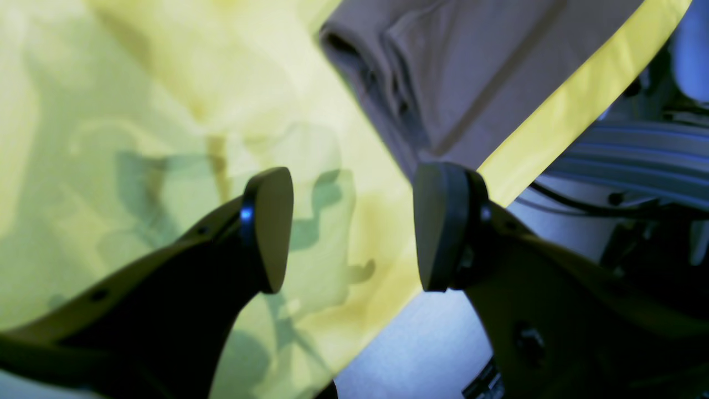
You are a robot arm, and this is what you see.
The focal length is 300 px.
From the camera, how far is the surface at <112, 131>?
~5.0 in
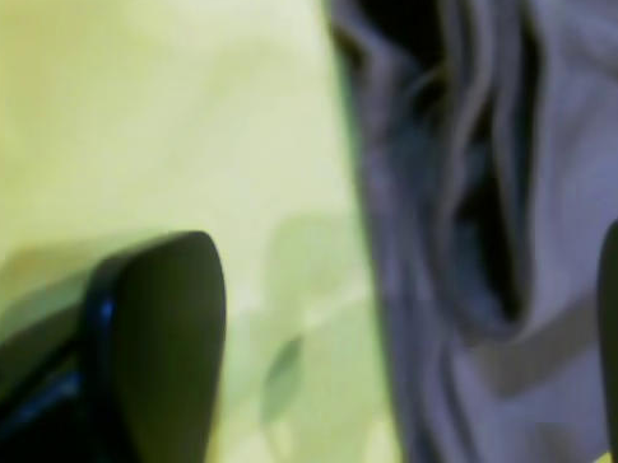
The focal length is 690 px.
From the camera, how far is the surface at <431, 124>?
~5.8 in
